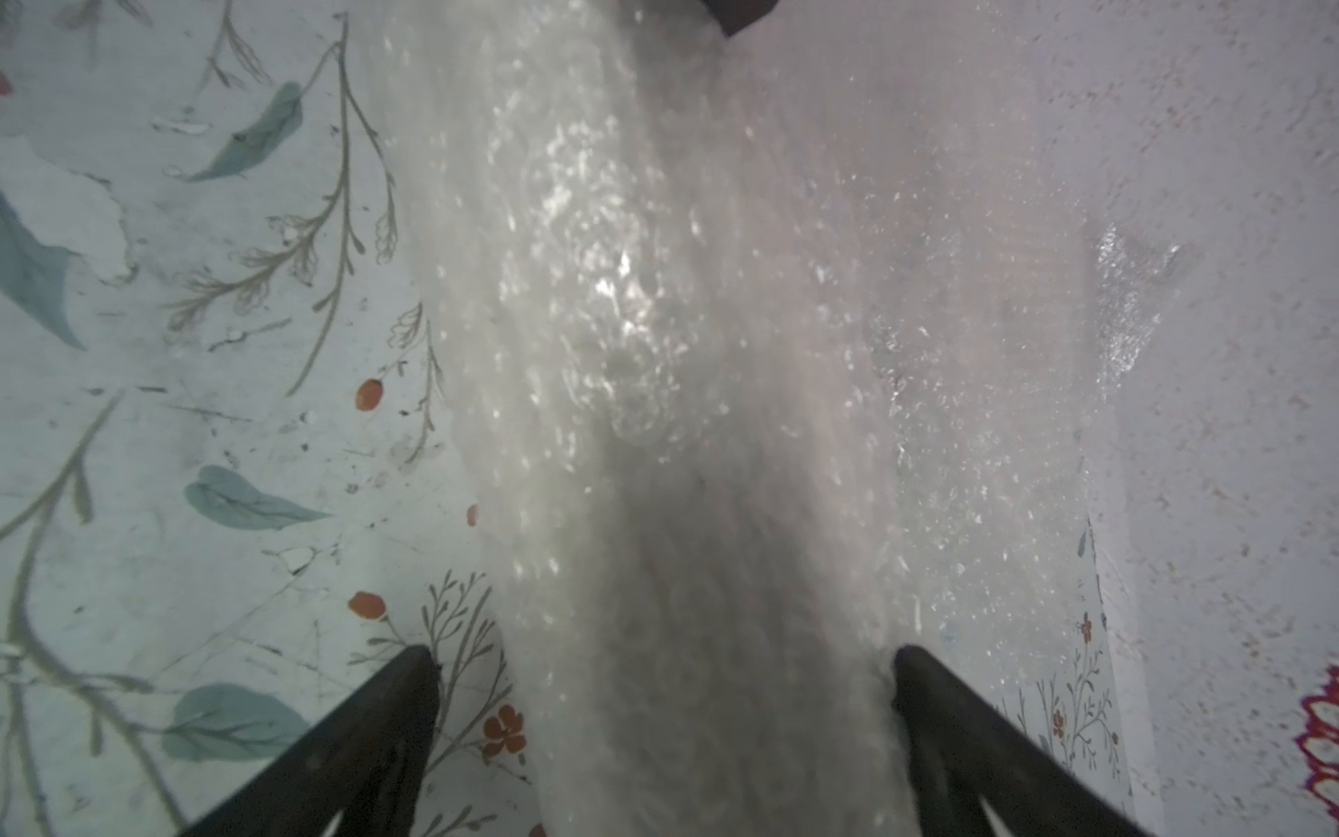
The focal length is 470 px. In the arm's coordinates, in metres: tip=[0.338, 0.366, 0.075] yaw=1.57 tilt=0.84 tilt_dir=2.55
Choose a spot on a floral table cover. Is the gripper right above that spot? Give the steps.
Floral table cover: pixel (181, 434)
Where the gripper would land: (567, 621)
Gap right in the image ≈ -0.093 m
Gap up in the image ≈ 0.045 m
Image right, in the arm's axes = (cos(yaw), sin(yaw)) = (cos(1.57), sin(1.57)) = (0.001, 1.000)
Image up, in the arm's axes = (-sin(yaw), cos(yaw)) = (-1.000, 0.001)
Move = gap right × image right + gap up × image up = -0.093 × (0.001, 1.000) + 0.045 × (-1.000, 0.001) = (-0.045, -0.093) m
New position = tip + move = (0.338, 0.366) + (-0.045, -0.093) = (0.293, 0.273) m
Distance to move = √((-0.045)² + (-0.093)²) = 0.103 m
Lined up (within 0.02 m)? 0.103 ≥ 0.02, so no
